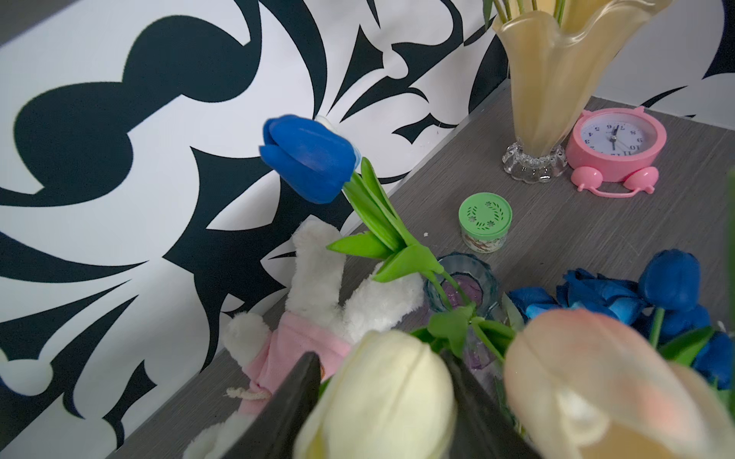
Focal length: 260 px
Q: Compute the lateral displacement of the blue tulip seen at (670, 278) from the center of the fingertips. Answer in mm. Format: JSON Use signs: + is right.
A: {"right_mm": 232}
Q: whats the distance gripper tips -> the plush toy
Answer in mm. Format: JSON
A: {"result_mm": 221}
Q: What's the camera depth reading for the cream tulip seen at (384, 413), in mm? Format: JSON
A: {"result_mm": 69}
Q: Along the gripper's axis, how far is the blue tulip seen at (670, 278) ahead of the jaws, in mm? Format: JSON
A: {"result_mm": 98}
